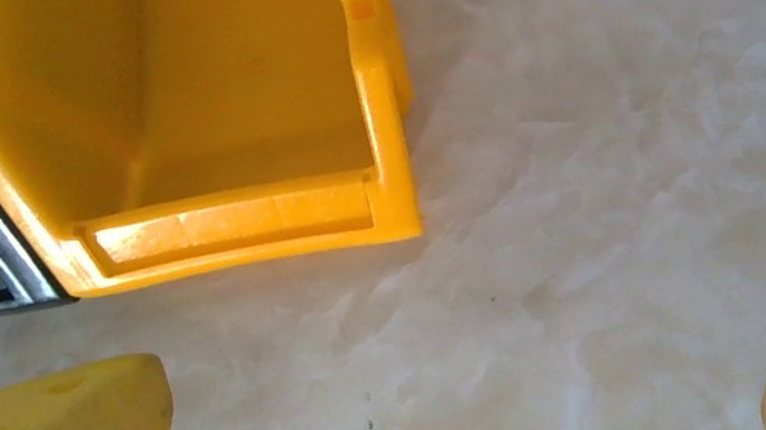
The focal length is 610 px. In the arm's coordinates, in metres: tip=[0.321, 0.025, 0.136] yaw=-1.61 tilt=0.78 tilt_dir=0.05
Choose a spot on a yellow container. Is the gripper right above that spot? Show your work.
Yellow container: at (191, 88)
Where the gripper would land: (498, 371)
Error right in the picture ≈ -0.123 m
Error up in the picture ≈ 0.110 m
Picture right, in the arm's axes = (cos(yaw), sin(yaw)) = (cos(-1.61), sin(-1.61)) = (-0.039, -0.999)
Picture up, in the arm's axes = (-sin(yaw), cos(yaw)) = (0.999, -0.039)
Move = error right × picture right + error up × picture up = -0.123 × (-0.039, -0.999) + 0.110 × (0.999, -0.039) = (0.115, 0.119) m
Goal = tip + move = (0.321, 0.025) + (0.115, 0.119) = (0.436, 0.144) m
Distance to move = √(0.115² + 0.119²) = 0.165 m
Lined up (within 0.02 m)? 0.165 ≥ 0.02, so no
